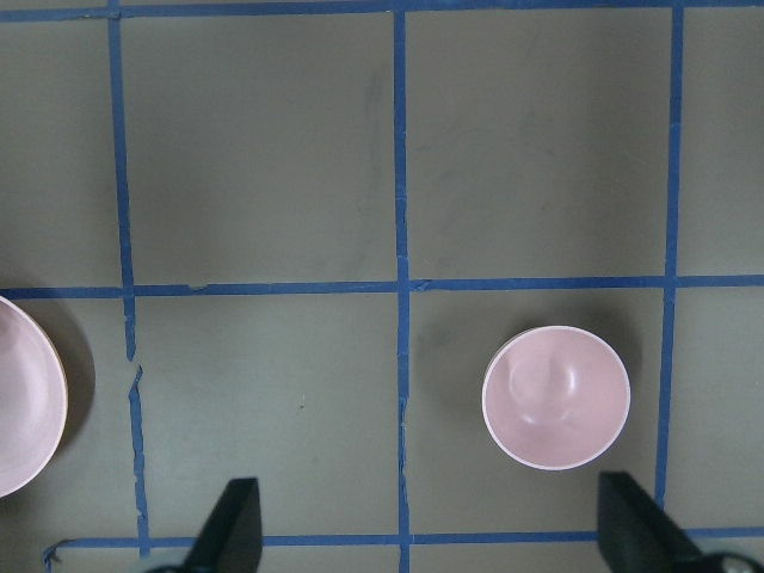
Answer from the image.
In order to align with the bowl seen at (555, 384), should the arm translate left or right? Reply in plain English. To reach the bowl seen at (555, 384), the hand has to go right.
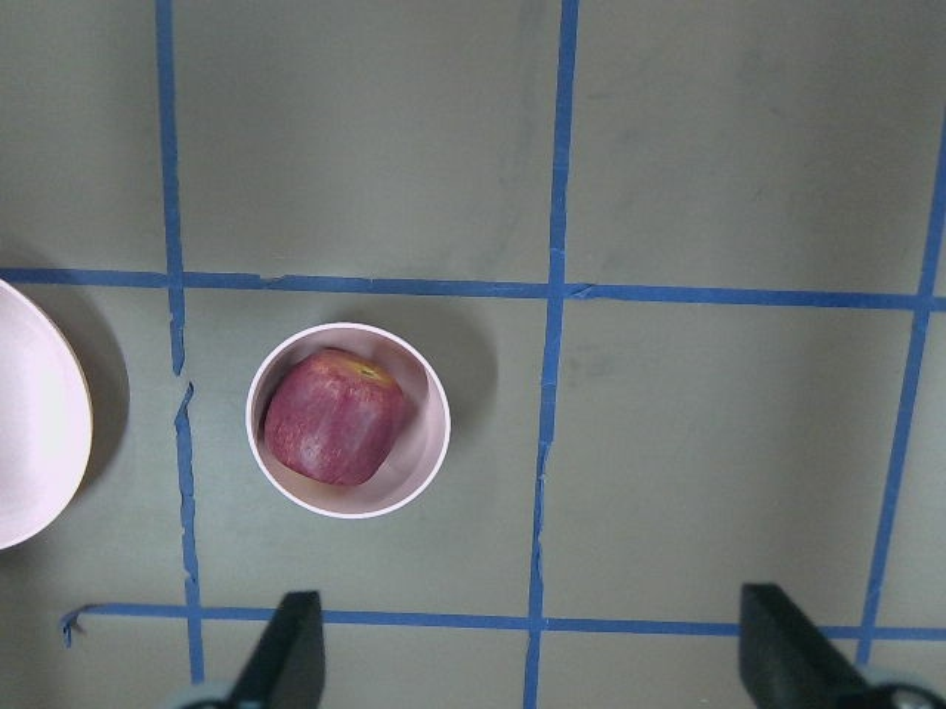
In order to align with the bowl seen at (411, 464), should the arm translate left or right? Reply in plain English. To reach the bowl seen at (411, 464), the hand has to go left.
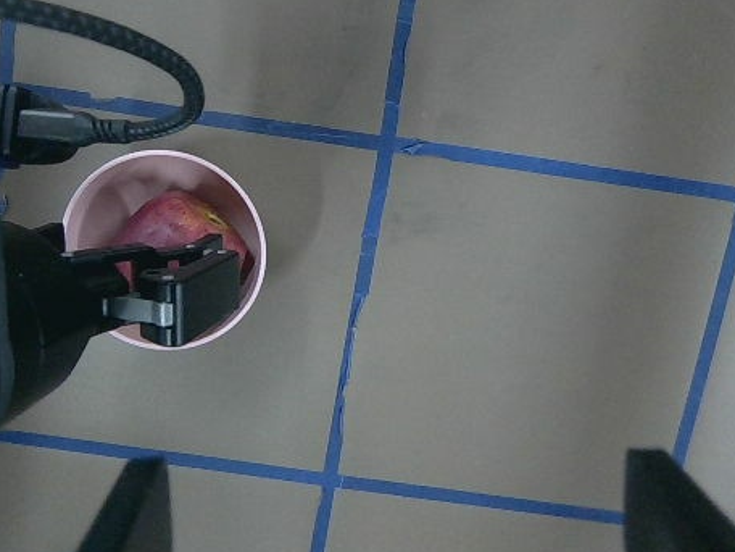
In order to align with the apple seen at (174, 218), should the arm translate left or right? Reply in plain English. To reach the apple seen at (174, 218), the hand has to go left.
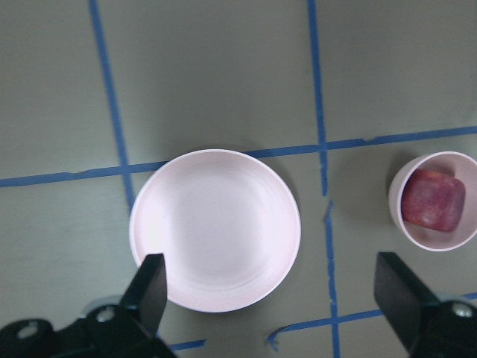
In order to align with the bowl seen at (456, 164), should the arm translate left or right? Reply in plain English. To reach the bowl seen at (456, 164), the hand has to go right.
